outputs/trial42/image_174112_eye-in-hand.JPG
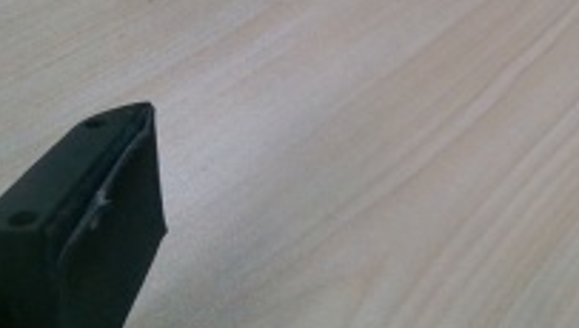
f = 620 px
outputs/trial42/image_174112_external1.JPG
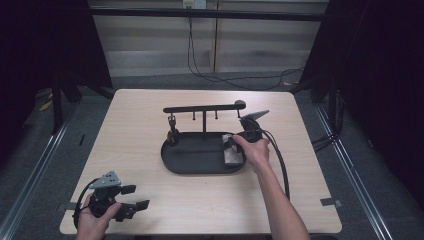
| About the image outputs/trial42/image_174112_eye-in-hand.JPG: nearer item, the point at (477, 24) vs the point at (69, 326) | the point at (69, 326) |
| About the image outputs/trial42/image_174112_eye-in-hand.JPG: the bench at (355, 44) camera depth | 186 mm |
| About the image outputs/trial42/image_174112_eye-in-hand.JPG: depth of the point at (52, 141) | 153 mm |
